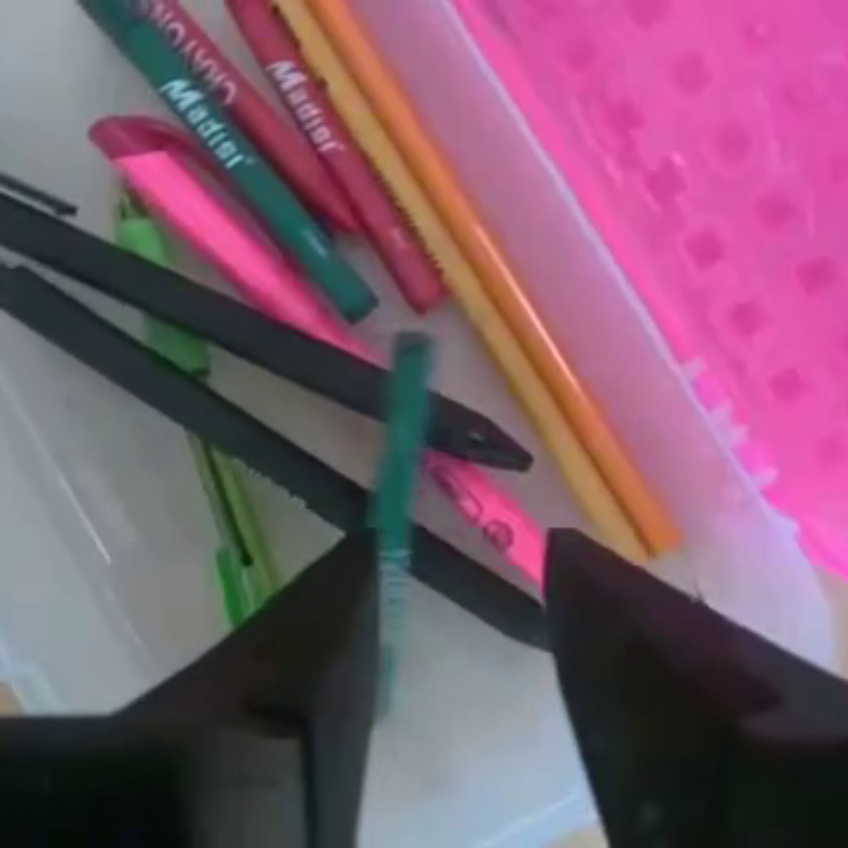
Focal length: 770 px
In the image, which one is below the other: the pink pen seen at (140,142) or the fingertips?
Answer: The fingertips.
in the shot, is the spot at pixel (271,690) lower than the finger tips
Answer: Yes.
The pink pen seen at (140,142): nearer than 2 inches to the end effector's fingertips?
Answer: No.
